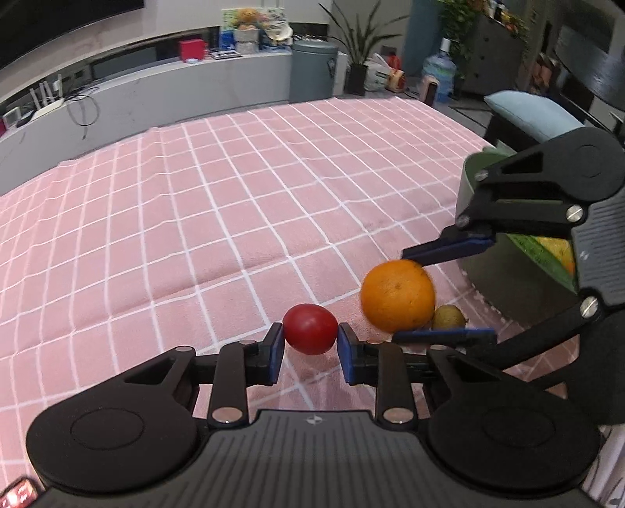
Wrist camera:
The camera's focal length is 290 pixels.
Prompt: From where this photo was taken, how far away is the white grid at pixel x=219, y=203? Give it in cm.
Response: 27.2

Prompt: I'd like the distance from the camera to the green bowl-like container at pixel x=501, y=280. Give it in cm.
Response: 18.5

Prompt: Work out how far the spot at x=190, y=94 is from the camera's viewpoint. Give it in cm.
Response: 121.8

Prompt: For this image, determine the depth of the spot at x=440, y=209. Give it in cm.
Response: 29.9

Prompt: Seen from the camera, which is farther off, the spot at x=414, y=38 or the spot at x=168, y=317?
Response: spot at x=414, y=38

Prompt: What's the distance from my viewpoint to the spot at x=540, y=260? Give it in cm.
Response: 17.8

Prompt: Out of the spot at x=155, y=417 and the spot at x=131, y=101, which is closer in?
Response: spot at x=155, y=417

